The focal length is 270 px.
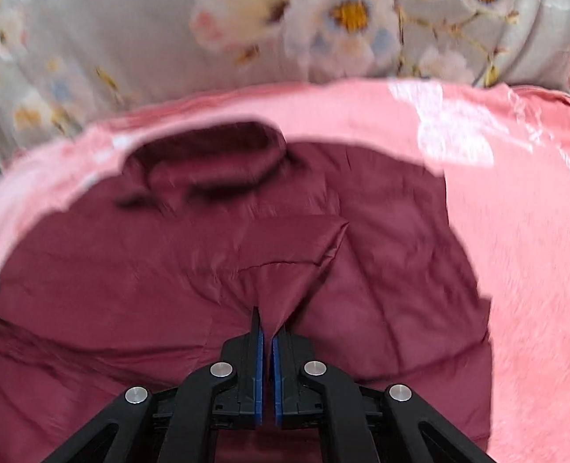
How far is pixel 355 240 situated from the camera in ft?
0.56

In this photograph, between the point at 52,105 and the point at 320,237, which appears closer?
the point at 320,237

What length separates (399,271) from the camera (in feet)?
0.50

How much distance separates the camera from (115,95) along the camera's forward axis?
44.6cm

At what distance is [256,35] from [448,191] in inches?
14.78

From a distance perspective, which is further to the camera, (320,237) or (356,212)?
(356,212)

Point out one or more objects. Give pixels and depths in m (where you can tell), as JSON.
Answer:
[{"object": "pink fleece blanket", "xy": [531, 269]}, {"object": "dark maroon quilted jacket", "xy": [187, 287], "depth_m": 0.161}]

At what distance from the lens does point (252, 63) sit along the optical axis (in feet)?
1.37

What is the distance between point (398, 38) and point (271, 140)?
14.46 inches

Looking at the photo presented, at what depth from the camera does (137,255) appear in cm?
19.1

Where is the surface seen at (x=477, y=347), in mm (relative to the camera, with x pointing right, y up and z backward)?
(108, -61, -114)

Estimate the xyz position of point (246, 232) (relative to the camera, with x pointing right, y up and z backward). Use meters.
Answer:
(-0.026, -0.001, -0.186)

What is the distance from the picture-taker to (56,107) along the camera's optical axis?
0.43 m

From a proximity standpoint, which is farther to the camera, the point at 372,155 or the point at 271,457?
the point at 372,155

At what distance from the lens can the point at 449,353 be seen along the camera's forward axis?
114mm

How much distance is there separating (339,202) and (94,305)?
193mm

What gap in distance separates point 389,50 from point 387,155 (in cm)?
32.3

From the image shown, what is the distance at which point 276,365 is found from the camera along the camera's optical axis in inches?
3.27
